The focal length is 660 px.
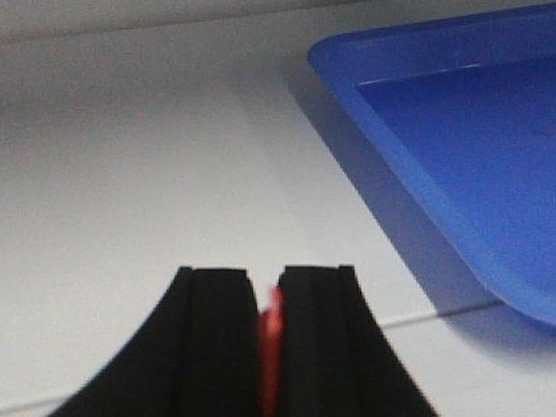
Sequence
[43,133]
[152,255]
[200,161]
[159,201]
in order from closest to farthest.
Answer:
[152,255]
[159,201]
[200,161]
[43,133]

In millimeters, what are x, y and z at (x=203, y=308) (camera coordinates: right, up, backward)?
(-11, -15, -103)

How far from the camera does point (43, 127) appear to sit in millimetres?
407

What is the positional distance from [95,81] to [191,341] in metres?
0.395

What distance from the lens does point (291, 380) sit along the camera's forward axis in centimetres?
8.7

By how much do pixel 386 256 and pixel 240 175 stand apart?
9.7 centimetres

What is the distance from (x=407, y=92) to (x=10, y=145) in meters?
0.247

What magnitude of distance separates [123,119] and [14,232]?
115 millimetres

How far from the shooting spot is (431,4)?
22.04 inches

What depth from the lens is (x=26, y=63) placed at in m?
0.486

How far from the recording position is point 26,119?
1.364 ft

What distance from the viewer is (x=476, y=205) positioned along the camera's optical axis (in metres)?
0.325

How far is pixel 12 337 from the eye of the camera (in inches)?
10.62

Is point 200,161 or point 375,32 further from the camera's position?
point 375,32

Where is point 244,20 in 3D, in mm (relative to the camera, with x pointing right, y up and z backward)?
(-28, 158, -541)

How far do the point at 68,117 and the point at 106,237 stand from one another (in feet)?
0.430

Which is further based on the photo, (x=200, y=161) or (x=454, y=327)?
(x=200, y=161)

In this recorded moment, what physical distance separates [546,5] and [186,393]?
0.455m

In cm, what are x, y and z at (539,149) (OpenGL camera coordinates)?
(14.3, 3.2, -36.3)

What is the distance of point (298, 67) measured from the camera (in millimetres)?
465

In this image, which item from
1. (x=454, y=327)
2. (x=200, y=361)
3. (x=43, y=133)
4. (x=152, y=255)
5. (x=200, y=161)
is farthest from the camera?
(x=43, y=133)

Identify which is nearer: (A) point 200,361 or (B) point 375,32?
(A) point 200,361

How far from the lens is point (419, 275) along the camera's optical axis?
29.2 centimetres
